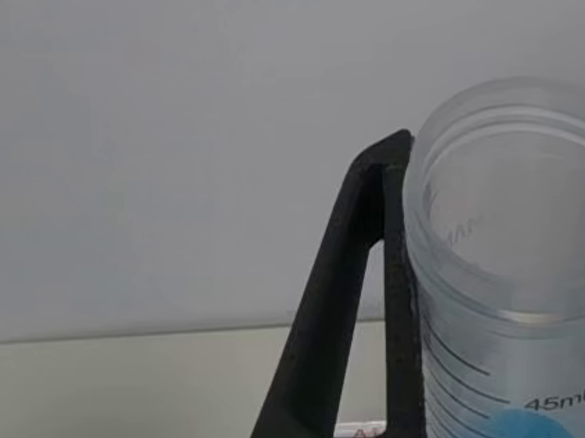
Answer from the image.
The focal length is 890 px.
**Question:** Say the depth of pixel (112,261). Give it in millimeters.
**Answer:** 359 millimeters.

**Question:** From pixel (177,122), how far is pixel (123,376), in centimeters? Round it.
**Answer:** 12 centimeters.

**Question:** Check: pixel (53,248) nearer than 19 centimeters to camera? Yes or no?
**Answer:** No.

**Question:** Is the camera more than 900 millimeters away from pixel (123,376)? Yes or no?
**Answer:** No.

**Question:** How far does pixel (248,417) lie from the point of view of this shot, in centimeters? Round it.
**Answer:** 35 centimeters.

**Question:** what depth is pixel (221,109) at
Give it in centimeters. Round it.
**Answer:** 30 centimeters.

